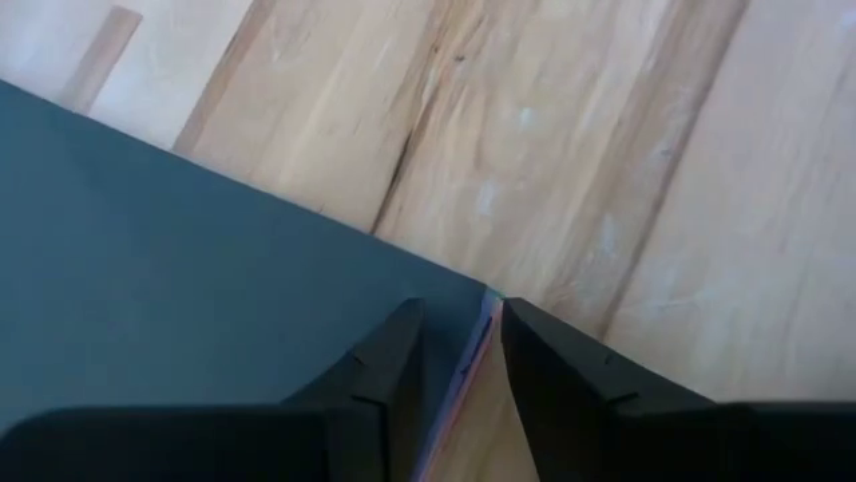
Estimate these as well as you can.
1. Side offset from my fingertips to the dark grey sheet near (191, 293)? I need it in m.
left 0.082 metres
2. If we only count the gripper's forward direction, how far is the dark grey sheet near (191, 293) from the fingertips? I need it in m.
about 0.019 metres
